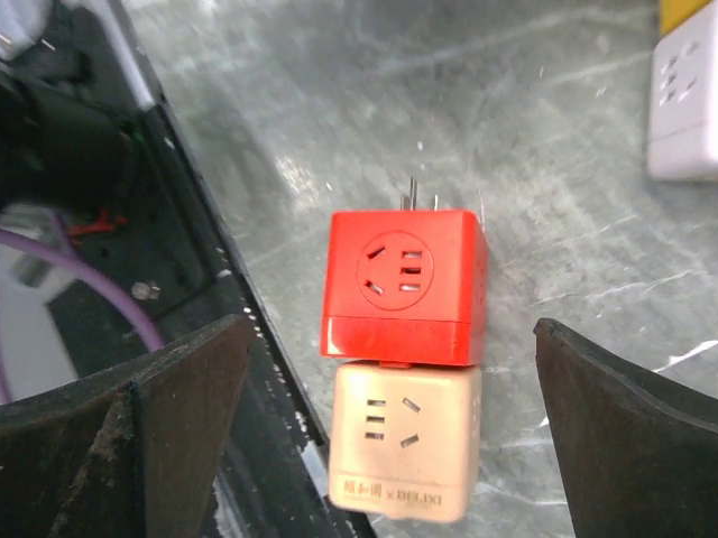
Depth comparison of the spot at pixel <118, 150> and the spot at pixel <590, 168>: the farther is the spot at pixel <118, 150>.
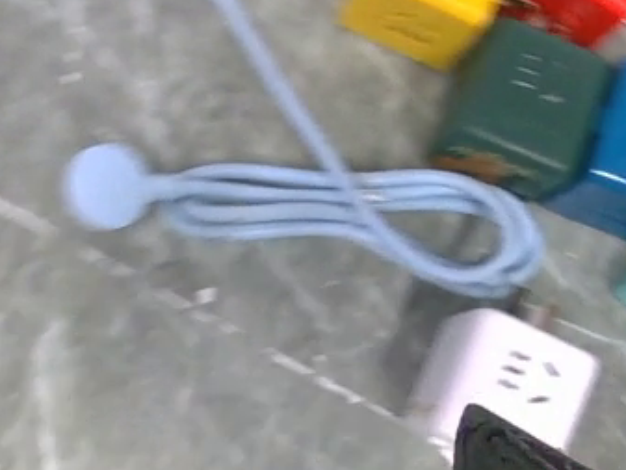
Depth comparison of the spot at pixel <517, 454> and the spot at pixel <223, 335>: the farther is the spot at pixel <223, 335>.
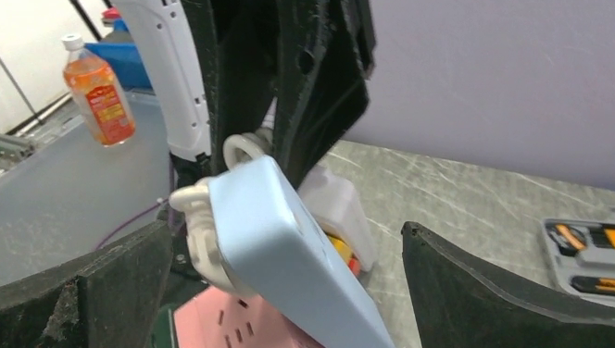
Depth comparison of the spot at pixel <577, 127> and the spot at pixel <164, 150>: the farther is the spot at pixel <164, 150>.
